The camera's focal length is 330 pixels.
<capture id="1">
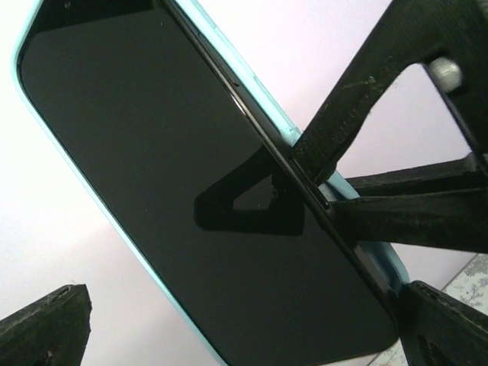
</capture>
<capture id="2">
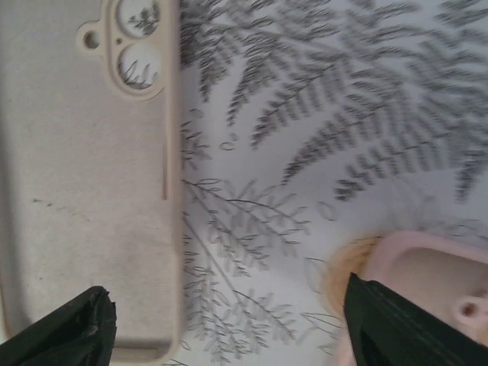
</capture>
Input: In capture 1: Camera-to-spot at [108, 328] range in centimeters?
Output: Roughly 39 cm
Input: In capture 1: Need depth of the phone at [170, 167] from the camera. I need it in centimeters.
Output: Roughly 10 cm
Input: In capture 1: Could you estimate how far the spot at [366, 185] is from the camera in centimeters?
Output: Roughly 11 cm
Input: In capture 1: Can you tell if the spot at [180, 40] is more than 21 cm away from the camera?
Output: Nope
